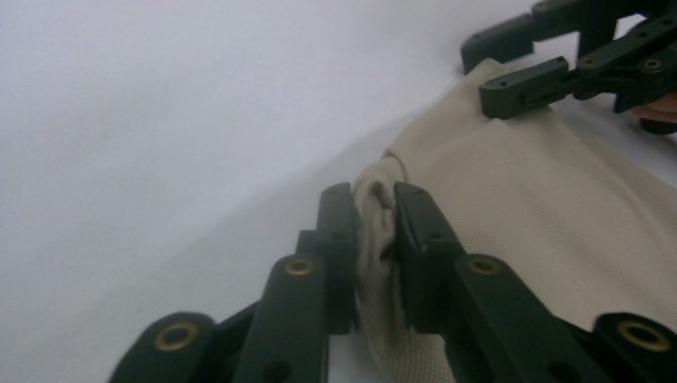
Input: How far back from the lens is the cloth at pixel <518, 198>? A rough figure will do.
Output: Looks like 16 cm.
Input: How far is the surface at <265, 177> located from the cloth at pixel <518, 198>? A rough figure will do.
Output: 11 cm
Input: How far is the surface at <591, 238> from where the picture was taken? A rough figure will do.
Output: Depth: 16 cm.
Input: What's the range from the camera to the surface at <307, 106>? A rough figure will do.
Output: 16 cm, roughly.
